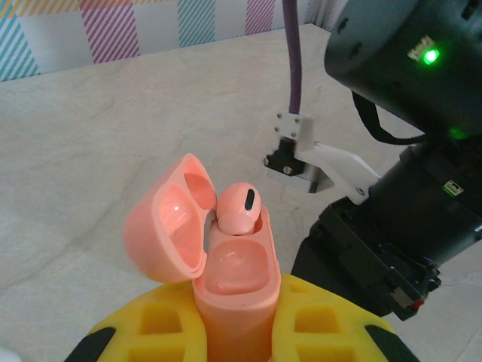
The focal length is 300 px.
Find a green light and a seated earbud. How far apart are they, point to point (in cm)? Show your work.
Green light: pixel (431, 55), depth ≈ 9.1 cm
Seated earbud: pixel (239, 207), depth ≈ 9.3 cm
Difference across the image ≈ 7.6 cm
Depth difference = 9.3 - 9.1 = 0.2 cm
Straight-line distance = √(difference across the image² + depth difference²) = √(7.6² + 0.2²) = 7.6 cm
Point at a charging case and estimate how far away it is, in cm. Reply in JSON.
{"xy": [235, 289], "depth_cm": 6.9}
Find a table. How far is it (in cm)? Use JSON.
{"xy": [91, 151], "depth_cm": 36.1}
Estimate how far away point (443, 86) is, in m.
0.098
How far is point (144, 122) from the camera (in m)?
0.411
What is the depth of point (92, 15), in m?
0.480
